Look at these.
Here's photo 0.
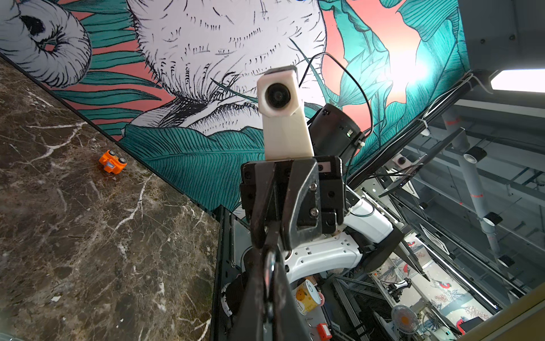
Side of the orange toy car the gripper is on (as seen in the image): right
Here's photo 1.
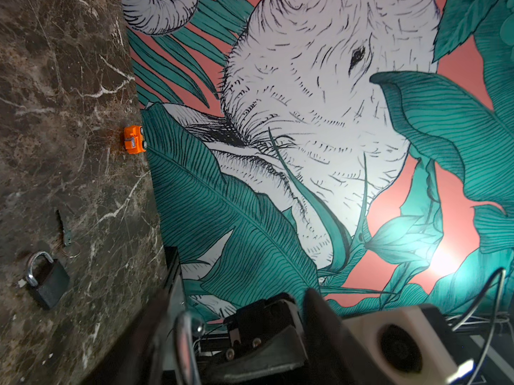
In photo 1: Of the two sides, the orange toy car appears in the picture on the left.
